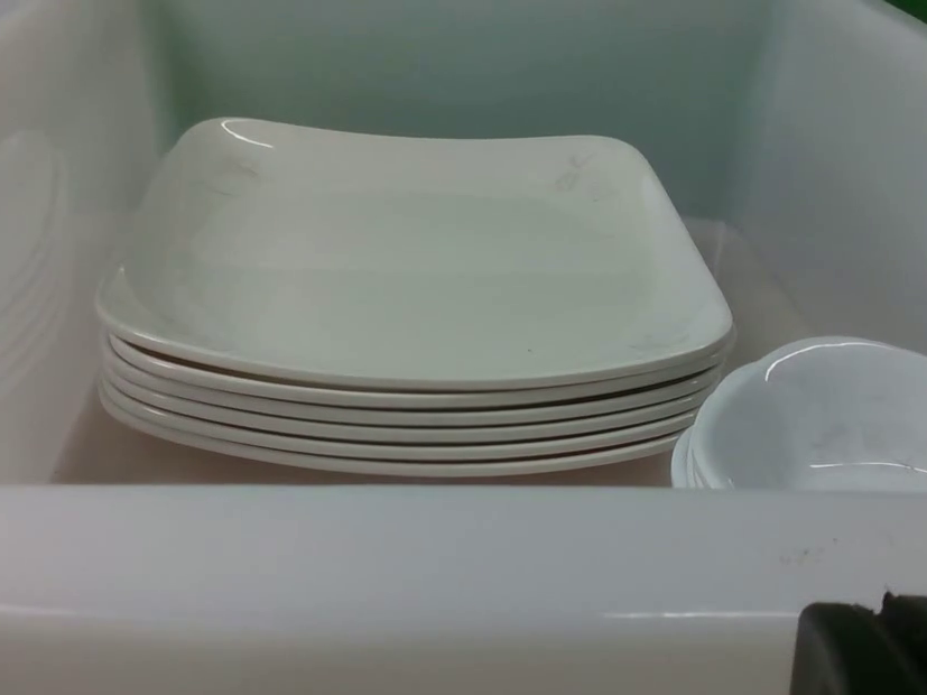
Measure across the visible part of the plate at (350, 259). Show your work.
Real size: about 24.0 cm
Edges: (129, 244), (709, 274)
Size in pixels = sqrt((709 - 129)^2 + (274 - 244)^2) = 581 px
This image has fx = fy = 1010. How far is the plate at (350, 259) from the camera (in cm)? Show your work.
Depth = focal length * real size / size in pixels = 1010 * 24.0 / 581 = 41.7 cm
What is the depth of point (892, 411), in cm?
31.6
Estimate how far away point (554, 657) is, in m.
0.143
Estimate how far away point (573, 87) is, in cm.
58.5
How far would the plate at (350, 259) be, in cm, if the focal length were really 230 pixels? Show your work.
Depth = focal length * real size / size in pixels = 230 * 24.0 / 581 = 9.5 cm
